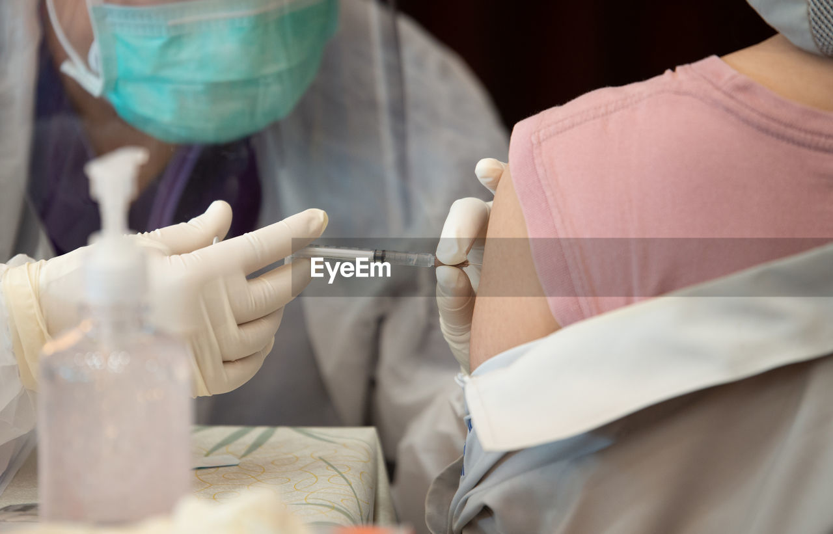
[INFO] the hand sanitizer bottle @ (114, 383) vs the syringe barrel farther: The syringe barrel
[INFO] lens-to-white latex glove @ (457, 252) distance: 597 mm
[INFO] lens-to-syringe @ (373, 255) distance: 621 mm
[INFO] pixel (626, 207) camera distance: 470 mm
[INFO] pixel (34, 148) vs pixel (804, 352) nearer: Pixel (804, 352)
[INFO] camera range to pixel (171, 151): 829 mm
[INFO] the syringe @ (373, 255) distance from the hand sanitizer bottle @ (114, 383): 261 mm
